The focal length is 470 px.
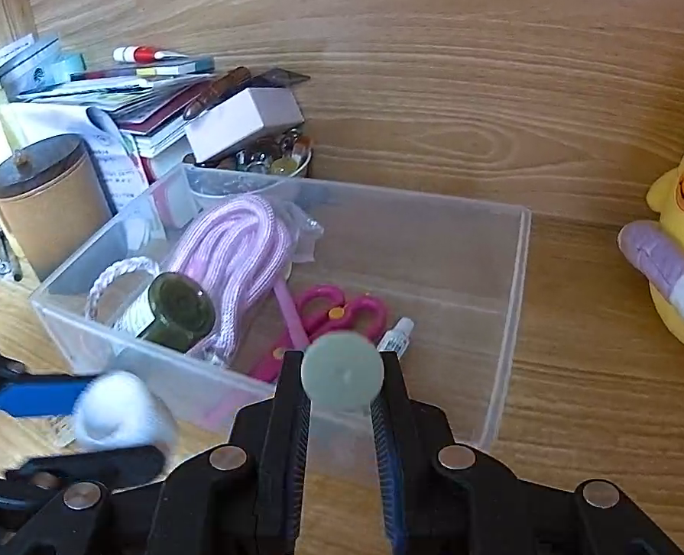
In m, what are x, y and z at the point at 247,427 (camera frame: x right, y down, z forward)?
(-0.019, 0.031, 0.092)

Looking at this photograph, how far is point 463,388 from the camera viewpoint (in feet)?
0.857

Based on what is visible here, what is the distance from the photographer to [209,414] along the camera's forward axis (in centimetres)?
22.8

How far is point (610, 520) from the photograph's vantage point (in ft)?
0.195

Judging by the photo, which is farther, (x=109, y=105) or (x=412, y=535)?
(x=109, y=105)

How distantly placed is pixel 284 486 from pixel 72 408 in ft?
0.456

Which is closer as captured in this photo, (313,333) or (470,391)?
(470,391)

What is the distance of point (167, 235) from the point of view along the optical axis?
34.1 cm

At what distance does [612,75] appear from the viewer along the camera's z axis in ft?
0.912

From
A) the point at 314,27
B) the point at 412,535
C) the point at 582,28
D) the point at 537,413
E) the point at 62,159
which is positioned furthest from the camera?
the point at 314,27

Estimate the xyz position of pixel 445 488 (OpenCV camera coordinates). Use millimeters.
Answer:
(18, 37, 75)

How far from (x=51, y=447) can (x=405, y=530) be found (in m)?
0.271

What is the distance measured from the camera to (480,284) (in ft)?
0.990

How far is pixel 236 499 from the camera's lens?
0.073 m

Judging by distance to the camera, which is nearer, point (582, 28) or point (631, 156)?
point (582, 28)

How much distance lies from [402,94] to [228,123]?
139 millimetres

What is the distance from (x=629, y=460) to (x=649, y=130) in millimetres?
239

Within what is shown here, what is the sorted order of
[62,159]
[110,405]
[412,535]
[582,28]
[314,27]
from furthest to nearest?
[314,27] > [62,159] > [582,28] > [110,405] > [412,535]

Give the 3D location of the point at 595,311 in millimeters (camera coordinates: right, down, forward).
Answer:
(173, 25, 289)

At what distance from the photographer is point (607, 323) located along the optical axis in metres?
0.280

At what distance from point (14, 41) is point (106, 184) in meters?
0.254

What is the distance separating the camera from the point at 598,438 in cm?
22.1

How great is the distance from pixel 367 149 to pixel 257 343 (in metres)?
0.196
